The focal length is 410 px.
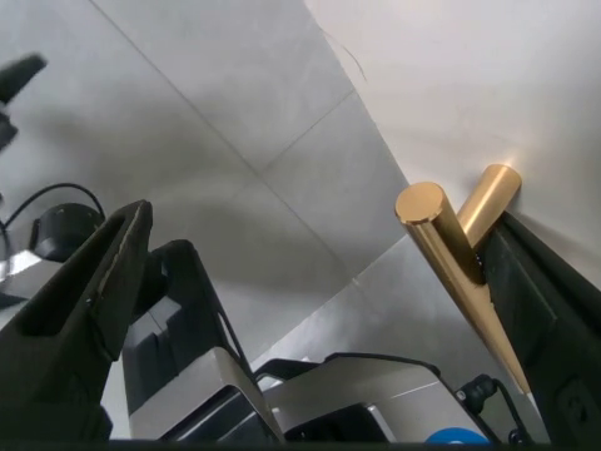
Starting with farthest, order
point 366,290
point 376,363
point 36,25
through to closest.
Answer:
point 366,290 → point 376,363 → point 36,25

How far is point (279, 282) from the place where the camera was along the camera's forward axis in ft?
2.810

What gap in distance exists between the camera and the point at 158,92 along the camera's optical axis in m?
0.560

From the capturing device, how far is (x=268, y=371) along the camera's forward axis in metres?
0.773

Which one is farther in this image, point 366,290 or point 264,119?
point 366,290

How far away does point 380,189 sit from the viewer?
2.663ft

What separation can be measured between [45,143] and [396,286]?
68.9 cm

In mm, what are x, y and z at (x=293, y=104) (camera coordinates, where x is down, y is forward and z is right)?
(-190, 647, -11)

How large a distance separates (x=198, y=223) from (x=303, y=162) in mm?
212

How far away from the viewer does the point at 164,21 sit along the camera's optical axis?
0.517m

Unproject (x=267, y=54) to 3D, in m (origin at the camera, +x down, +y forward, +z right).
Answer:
(-0.246, 0.588, -0.048)

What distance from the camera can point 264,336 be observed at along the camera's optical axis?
36.81 inches

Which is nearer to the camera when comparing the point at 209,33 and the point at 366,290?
the point at 209,33

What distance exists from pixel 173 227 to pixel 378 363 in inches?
16.13

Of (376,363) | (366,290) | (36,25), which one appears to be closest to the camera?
(36,25)

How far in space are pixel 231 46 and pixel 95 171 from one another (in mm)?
270

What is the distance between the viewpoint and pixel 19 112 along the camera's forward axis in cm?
52.3

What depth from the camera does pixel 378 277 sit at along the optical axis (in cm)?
90.6

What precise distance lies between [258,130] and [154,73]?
6.95 inches

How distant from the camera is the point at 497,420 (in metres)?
0.557

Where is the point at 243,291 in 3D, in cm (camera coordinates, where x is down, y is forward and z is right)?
(13.6, 83.8, -11.7)

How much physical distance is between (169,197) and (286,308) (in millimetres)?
382

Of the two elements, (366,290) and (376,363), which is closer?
(376,363)
